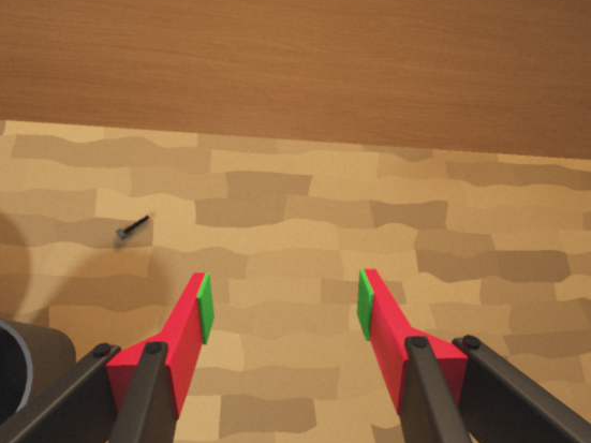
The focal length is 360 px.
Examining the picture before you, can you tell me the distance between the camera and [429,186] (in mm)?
440

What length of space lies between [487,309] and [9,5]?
1652 millimetres

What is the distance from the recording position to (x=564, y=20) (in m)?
1.705

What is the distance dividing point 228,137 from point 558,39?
6.319ft

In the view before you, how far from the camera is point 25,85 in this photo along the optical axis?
1137mm

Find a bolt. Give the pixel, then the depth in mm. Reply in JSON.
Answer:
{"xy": [130, 227], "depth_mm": 351}

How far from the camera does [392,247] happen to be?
1.348 feet

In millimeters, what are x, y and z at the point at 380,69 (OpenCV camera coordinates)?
(333, -601, 1432)

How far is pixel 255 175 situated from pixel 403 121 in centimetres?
114.4

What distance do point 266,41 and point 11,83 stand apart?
87.4cm

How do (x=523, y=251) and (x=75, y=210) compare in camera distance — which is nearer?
(x=75, y=210)

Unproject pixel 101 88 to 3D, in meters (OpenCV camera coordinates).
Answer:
(-0.654, -0.448, 1.186)

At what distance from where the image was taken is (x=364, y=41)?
145.0 centimetres

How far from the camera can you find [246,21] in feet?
4.472

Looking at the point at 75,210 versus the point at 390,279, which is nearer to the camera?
the point at 75,210

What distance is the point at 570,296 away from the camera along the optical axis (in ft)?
1.448

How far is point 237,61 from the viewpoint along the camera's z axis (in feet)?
4.311
